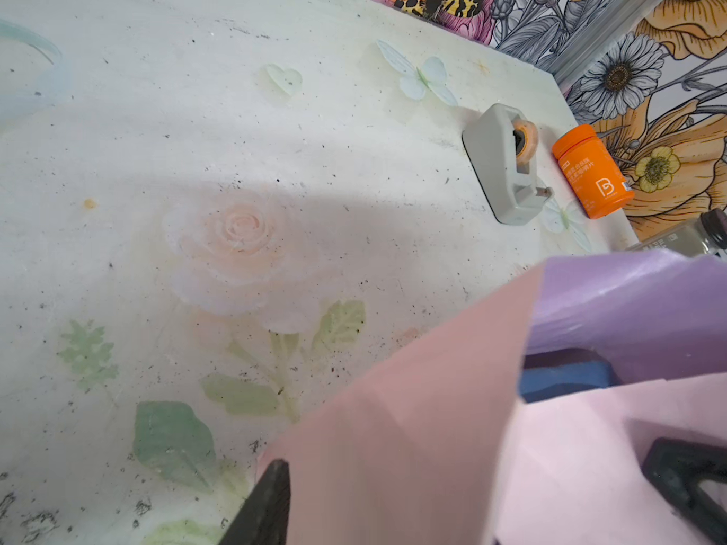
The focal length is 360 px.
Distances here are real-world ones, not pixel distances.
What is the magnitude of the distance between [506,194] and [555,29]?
1.424ft

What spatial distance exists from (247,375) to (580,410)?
0.555 ft

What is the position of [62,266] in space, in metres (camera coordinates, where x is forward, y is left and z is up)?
(0.190, 0.161, 0.003)

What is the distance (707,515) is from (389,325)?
0.181m

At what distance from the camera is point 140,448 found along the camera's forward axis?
0.174 m

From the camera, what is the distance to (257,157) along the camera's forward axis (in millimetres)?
278

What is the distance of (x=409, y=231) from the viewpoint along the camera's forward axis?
321mm

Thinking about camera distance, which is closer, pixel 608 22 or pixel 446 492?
pixel 446 492

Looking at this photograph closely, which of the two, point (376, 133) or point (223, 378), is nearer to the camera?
point (223, 378)

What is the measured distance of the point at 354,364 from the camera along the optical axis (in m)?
0.245

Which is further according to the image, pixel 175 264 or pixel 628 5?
pixel 628 5

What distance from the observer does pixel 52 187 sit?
0.203 m

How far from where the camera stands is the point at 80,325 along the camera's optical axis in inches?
7.20

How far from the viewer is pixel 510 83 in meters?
0.546

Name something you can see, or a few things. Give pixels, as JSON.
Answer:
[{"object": "navy gift box", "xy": [562, 380]}]

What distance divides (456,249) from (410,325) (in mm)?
99

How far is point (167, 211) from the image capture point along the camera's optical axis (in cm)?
22.8

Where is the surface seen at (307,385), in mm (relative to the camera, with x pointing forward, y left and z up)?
(224, 35, -67)
